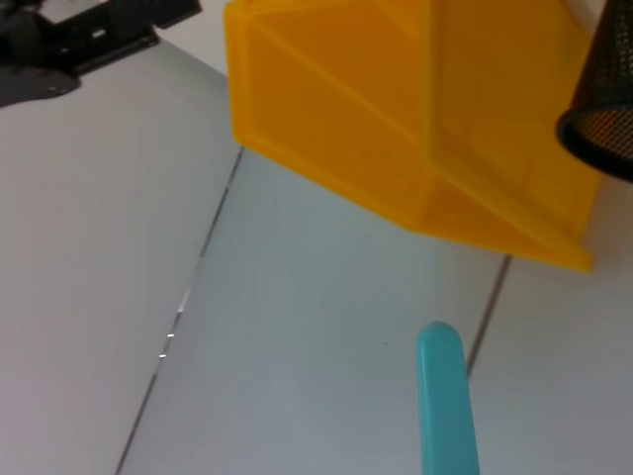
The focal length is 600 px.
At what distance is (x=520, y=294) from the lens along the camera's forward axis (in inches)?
16.58

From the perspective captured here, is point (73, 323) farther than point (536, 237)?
Yes

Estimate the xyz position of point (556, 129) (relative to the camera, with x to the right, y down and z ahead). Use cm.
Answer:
(8.6, -3.9, 21.2)

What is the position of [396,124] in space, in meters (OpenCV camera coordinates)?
(0.060, -0.081, 0.421)

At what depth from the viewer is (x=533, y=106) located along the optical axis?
30.4 cm

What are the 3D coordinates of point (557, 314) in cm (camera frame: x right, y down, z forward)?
(16.2, 4.9, 39.9)

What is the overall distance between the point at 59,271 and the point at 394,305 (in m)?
0.365

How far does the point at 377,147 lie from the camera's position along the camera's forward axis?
416mm

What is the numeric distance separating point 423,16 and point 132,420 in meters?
0.630

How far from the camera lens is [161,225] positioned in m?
0.707

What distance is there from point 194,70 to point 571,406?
53.0cm

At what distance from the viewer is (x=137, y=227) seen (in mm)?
690

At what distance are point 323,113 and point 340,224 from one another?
0.694 feet

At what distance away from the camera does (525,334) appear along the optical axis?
1.344 ft

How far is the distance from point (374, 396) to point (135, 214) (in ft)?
1.163

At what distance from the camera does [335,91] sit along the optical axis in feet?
1.253

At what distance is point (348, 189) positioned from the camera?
40.8cm

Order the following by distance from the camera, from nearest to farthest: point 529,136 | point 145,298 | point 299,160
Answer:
1. point 529,136
2. point 299,160
3. point 145,298

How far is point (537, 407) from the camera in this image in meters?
0.389

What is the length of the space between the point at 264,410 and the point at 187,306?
0.677ft

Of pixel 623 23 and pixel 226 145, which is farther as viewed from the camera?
pixel 226 145

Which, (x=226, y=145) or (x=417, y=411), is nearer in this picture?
(x=417, y=411)

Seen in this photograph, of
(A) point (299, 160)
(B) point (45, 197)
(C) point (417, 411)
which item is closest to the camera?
(A) point (299, 160)
